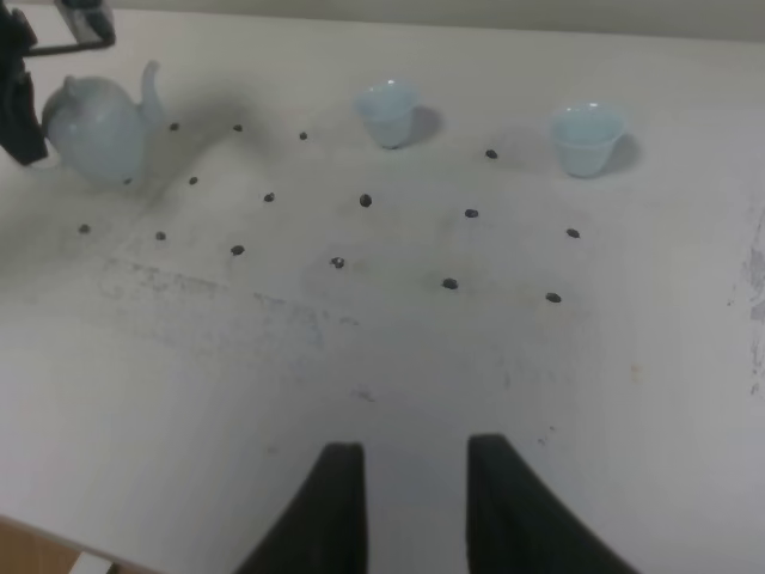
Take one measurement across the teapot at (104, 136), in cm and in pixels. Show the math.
Real size: about 8.9 cm
Opposite edges: (98, 77), (109, 183)
Size in pixels = sqrt((109 - 98)^2 + (183 - 77)^2) = 107 px
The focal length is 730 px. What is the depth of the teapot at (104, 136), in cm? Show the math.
Distance = focal length * real size / size in pixels = 730 * 8.9 / 107 = 60.7 cm
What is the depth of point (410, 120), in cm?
62.8
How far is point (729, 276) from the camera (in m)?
0.50
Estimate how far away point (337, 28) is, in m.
0.79
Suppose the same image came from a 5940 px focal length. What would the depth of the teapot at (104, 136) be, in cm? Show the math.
Distance = focal length * real size / size in pixels = 5940 * 8.9 / 107 = 494.1 cm
